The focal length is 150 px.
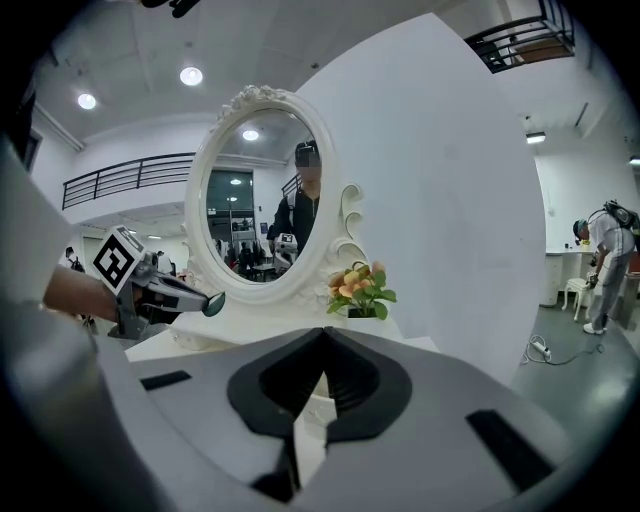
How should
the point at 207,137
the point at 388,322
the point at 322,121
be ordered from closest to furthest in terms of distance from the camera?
the point at 388,322
the point at 322,121
the point at 207,137

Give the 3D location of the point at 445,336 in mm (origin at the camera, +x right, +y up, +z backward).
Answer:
(391, -262, -373)

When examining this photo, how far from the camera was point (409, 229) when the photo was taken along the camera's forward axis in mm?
428

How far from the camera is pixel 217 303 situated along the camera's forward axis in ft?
0.731

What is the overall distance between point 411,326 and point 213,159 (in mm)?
911

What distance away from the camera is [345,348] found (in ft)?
0.242

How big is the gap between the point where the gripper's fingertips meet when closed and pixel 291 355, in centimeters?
4.2

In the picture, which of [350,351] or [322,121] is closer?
[350,351]

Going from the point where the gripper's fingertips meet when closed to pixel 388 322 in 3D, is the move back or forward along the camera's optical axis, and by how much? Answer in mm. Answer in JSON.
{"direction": "forward", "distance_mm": 127}

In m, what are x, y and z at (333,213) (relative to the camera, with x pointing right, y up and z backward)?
(0.023, 0.093, -0.332)

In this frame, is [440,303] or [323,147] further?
[440,303]

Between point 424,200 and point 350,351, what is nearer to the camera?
point 350,351

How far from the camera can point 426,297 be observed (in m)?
0.408

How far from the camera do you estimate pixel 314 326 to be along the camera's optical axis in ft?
1.156

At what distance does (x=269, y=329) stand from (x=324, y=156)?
17.40 inches

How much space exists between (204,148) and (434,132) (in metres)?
0.773

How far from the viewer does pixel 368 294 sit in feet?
0.774

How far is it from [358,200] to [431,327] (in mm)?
447

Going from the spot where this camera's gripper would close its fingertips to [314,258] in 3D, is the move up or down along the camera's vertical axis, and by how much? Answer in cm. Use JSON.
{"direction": "up", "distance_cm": 4.5}

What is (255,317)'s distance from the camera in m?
0.410

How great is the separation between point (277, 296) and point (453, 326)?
0.538 metres

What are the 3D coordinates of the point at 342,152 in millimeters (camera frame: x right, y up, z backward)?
(46, 247, -323)

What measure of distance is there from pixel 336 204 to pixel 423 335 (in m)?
0.475

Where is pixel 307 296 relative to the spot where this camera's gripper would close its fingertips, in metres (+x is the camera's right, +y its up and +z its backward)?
(-0.033, -0.053, -0.269)

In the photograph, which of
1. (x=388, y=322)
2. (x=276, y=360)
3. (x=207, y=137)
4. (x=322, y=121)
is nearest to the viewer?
(x=276, y=360)

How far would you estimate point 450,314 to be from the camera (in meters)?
0.368

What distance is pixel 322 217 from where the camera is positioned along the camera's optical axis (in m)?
0.339
